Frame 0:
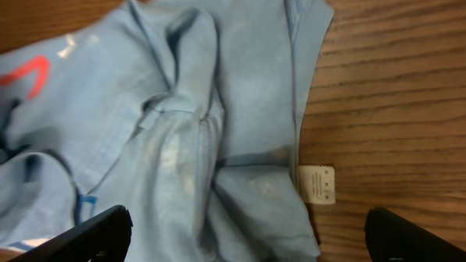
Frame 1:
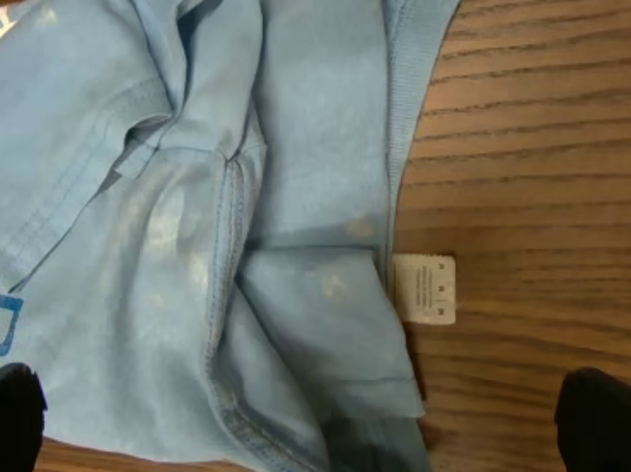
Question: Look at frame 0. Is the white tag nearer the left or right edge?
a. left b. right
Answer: b.

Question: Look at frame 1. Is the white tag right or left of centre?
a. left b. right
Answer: b.

